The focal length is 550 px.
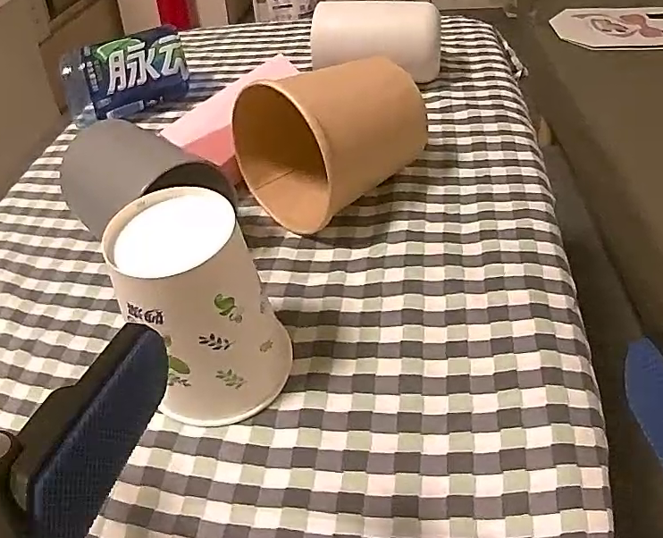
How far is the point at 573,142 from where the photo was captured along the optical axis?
85.4 cm

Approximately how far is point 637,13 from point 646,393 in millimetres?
1229

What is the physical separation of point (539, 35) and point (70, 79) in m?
0.926

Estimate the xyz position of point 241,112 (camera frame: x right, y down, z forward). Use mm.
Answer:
(-53, -88, 305)

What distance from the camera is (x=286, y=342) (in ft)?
0.799

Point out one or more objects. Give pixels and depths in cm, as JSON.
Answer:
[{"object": "white cup", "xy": [378, 38], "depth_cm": 39.8}, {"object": "brown paper cup", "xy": [329, 139], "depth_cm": 25.9}, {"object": "checked tablecloth", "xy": [418, 376], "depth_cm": 23.3}]

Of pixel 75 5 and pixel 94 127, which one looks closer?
pixel 94 127

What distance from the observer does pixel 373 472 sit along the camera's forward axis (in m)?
0.203

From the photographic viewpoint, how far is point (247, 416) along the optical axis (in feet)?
0.746

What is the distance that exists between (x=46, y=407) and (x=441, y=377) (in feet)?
0.586

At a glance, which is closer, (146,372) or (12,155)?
(146,372)

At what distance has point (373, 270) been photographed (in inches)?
11.18

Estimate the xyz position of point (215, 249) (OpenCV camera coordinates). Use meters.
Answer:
(-0.040, -0.006, 0.186)

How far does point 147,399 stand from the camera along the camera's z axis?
0.101 m

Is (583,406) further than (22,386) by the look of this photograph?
No

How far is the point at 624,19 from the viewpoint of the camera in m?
0.975

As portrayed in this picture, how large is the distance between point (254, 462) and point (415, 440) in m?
0.064

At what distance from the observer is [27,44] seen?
55.27 inches
